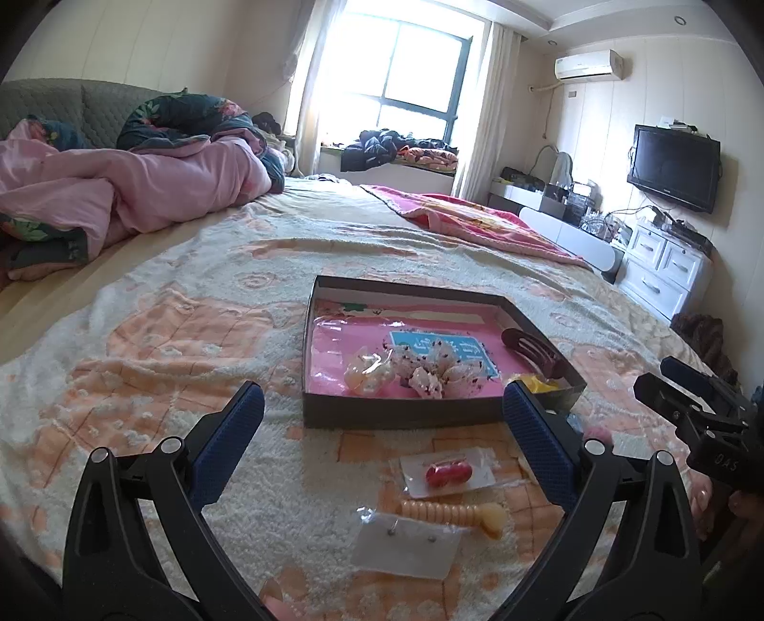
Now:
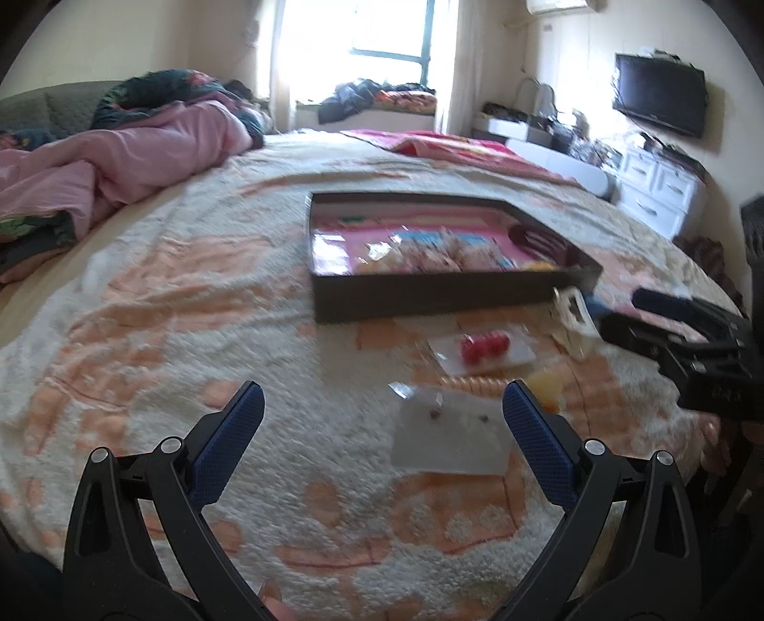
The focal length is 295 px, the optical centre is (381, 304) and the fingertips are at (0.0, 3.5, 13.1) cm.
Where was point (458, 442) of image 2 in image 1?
[408, 553]
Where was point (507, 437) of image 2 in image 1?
[451, 551]
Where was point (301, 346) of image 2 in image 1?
[288, 449]
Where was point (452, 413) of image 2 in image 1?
[405, 534]
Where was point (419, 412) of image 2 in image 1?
[378, 531]
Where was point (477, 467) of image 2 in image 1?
[422, 571]
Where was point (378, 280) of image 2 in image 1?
[362, 402]
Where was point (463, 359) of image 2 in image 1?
[427, 484]
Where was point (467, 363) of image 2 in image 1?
[430, 487]
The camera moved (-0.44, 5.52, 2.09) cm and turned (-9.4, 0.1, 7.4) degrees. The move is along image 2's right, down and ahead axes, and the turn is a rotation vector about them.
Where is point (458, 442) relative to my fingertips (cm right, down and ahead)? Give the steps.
Match in image 1: (408, 553)
Lens distortion: too large to triangulate
Depth by eye ~ 12.7 cm
Right of the camera ~ 3.7 cm
Down from the camera ~ 6.6 cm
Offset = (right, down, depth) - fingertips = (3.7, 6.6, 12.7) - (0.0, 3.5, 13.1) = (3.7, 3.1, -0.4) cm
Between the fingers? no
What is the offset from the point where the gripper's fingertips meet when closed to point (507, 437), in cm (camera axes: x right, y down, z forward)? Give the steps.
Match in image 1: (451, 551)
Lens distortion: too large to triangulate
Depth by eye ~ 13.0 cm
Right of the camera ~ 6.5 cm
Down from the camera ~ 6.8 cm
Offset = (right, down, depth) - fingertips = (6.5, 6.8, 13.0) - (0.0, 3.5, 13.1) = (6.5, 3.3, -0.1) cm
Between the fingers? no
